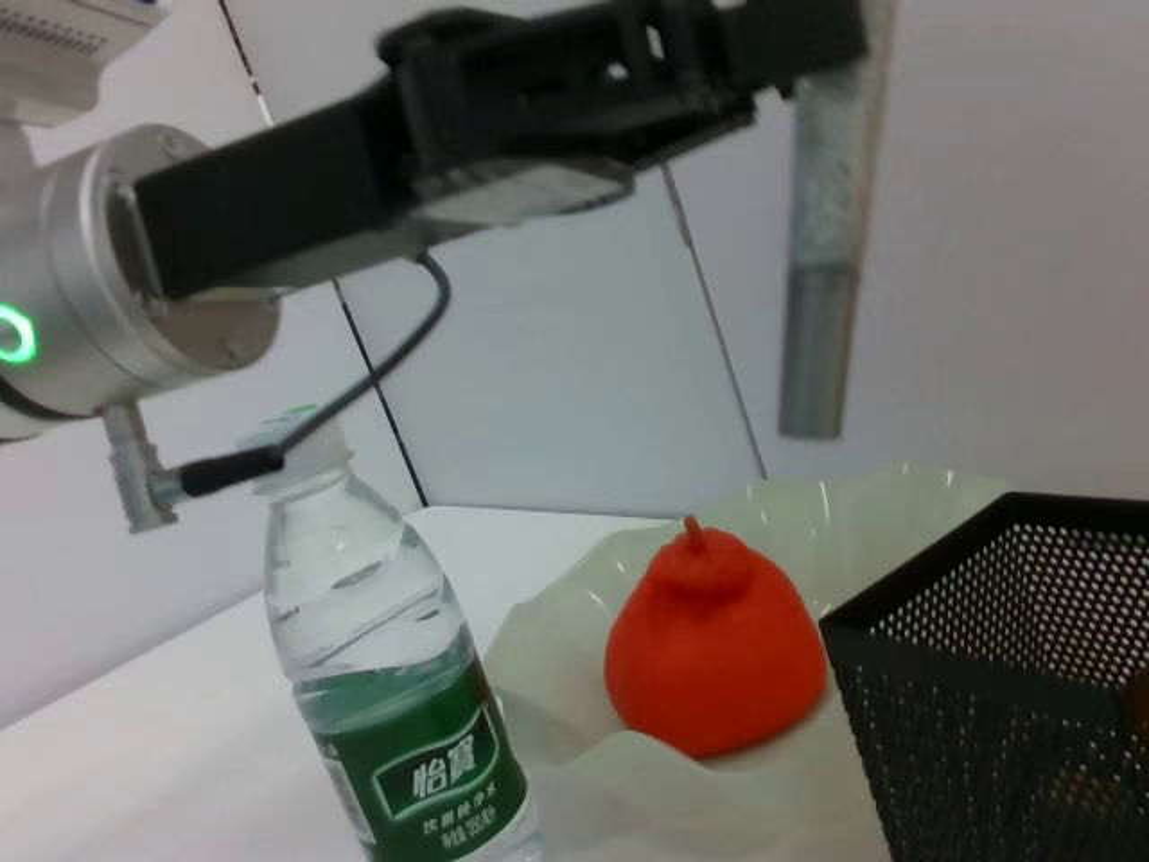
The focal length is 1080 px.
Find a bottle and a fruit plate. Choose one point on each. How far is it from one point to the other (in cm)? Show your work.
Bottle: at (397, 704), depth ~ 34.0 cm
Fruit plate: at (607, 782), depth ~ 33.9 cm
Difference across the image ~ 7.0 cm
Depth difference = 34.0 - 33.9 = 0.1 cm
Total distance = sqrt(difference across the image**2 + depth difference**2) = sqrt(7.0**2 + 0.1**2) = 7.0 cm
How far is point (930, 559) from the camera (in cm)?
25.8
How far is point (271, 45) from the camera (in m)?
0.809
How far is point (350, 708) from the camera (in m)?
0.340
